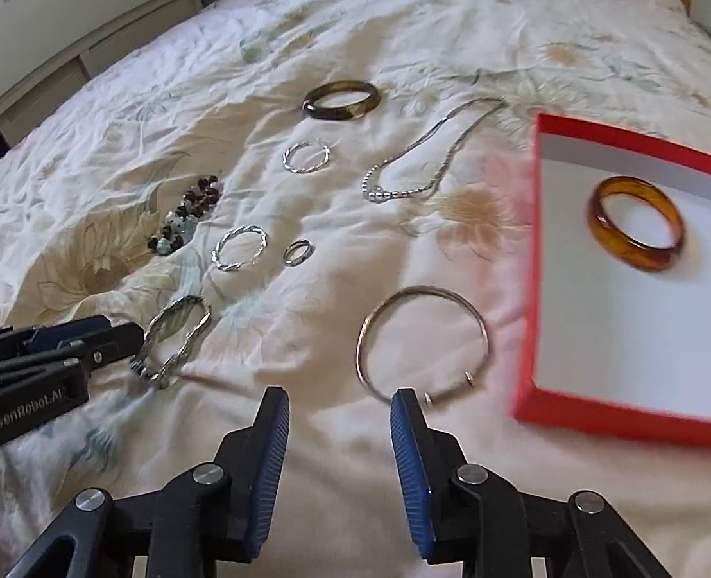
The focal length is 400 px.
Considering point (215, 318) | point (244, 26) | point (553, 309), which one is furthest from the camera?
point (244, 26)

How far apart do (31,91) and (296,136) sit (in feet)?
4.74

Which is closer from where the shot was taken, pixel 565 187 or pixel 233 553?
pixel 233 553

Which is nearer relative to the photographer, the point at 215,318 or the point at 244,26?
the point at 215,318

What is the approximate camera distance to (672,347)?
16.6cm

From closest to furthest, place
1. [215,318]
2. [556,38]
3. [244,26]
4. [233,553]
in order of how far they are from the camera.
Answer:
[233,553] → [215,318] → [556,38] → [244,26]

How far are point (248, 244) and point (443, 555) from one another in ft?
0.76

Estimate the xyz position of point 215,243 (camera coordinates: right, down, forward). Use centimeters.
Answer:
(-9.9, -3.2, 26.8)

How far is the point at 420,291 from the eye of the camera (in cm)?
21.8

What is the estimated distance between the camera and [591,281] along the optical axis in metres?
0.20

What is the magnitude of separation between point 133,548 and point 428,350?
0.16 m

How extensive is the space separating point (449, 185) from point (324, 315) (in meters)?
0.13

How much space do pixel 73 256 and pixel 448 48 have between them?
0.47m

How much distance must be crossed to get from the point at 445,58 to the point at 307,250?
12.59 inches

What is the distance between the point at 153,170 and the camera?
1.021 feet

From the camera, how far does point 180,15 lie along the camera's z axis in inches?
58.86

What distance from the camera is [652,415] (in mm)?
118

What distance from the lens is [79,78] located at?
1.15 metres

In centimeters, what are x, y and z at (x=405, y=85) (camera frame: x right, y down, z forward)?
(5.3, -20.7, 36.4)

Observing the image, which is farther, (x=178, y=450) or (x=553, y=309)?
(x=553, y=309)

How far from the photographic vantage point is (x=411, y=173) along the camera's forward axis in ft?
0.91

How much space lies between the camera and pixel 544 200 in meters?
0.24

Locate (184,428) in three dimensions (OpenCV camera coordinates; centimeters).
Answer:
(-8.5, 7.0, 17.7)
